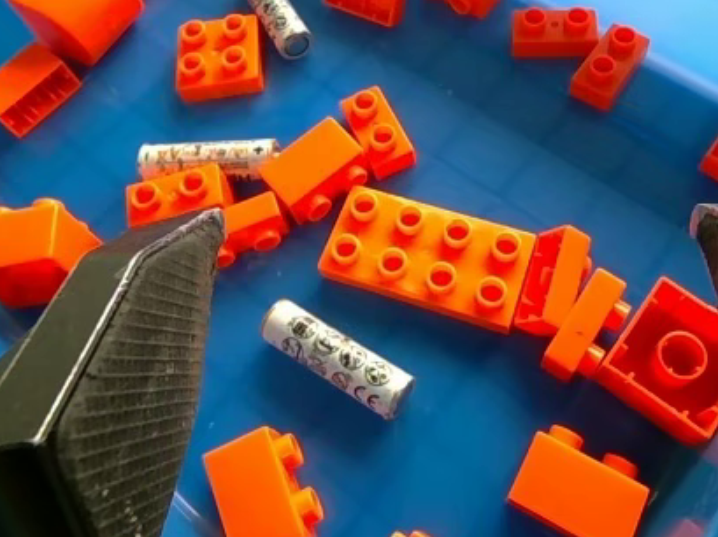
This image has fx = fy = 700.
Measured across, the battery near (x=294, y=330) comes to 1.3 cm.
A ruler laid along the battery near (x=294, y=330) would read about 4.5 cm.
